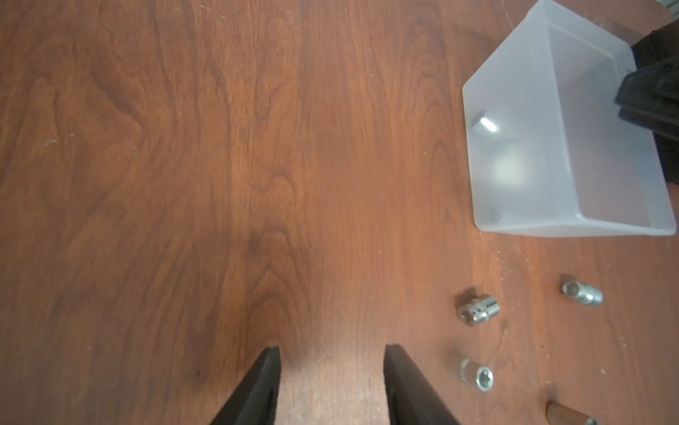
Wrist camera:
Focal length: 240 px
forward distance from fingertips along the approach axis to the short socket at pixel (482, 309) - 6.3 cm
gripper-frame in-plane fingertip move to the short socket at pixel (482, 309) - right: 10.7 cm; down: 4.5 cm
